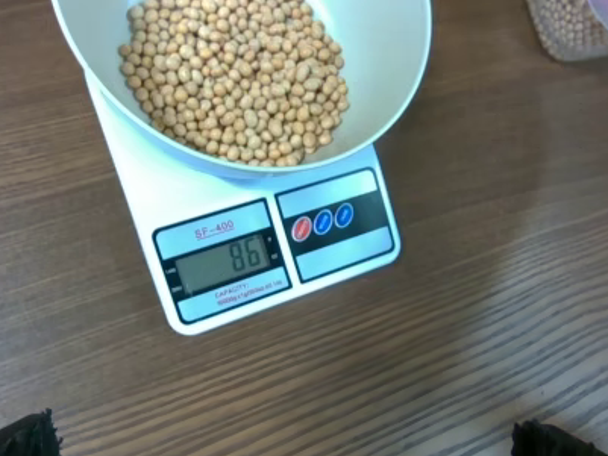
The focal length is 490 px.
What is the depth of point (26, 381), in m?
0.262
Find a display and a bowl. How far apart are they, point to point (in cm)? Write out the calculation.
Display: pixel (234, 259), depth: about 28.3 cm
Bowl: pixel (379, 26), depth: about 26.4 cm
Difference in the image plane: about 14.9 cm
Depth difference = 28.3 - 26.4 = 1.9 cm
Total distance = sqrt(difference in the image plane^2 + depth difference^2) = sqrt(14.9^2 + 1.9^2) = 15.0 cm
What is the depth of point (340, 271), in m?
0.305
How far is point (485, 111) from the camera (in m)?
0.364
